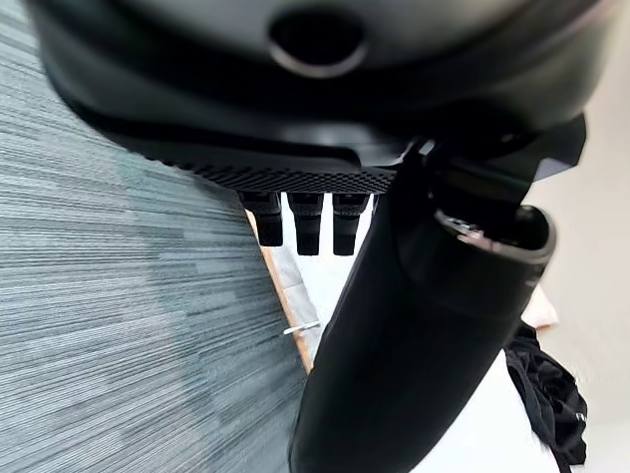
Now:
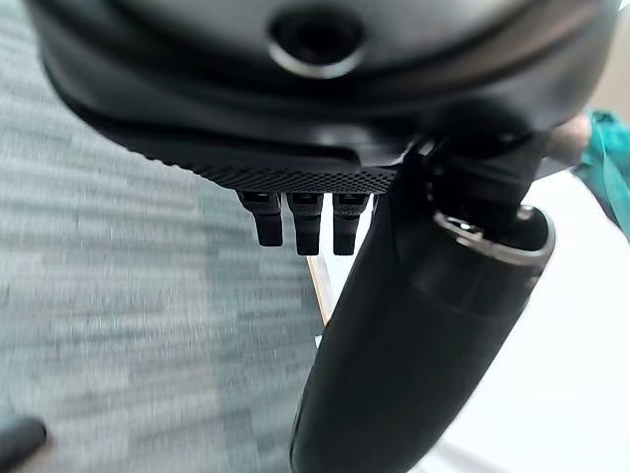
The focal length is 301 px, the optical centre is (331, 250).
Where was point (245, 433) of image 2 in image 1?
[210, 407]
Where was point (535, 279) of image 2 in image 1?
on the gripper
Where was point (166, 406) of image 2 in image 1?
[144, 398]
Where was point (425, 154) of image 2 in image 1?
on the gripper
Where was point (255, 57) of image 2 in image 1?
on the gripper
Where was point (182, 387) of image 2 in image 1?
[154, 381]
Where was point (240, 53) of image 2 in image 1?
on the gripper
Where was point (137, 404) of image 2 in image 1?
[119, 401]
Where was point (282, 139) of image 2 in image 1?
on the gripper
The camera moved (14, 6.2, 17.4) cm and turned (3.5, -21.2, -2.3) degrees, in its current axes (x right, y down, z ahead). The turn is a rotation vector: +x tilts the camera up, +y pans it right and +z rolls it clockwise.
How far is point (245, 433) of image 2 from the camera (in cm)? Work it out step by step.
In image 1: (210, 407)
Lens distortion: small
With the camera's turn undone = (210, 407) rotated by (-3.5, 21.2, 2.3) degrees = (319, 415)
Disparity in x = 319 - 245 = 74 px
Pixels from centre = 319 - 331 = -12 px
Depth = (focal length * move right - pixels from centre * move ahead) / disparity = (301 * 14 - (-12) * 17.4) / 74 = (4214 - (-208.8)) / 74 = 4422.8 / 74 = 59.8 cm
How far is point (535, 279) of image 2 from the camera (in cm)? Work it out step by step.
In image 1: it moves with the camera, so can't triangulate
Estimated depth ≈ 5.0 cm
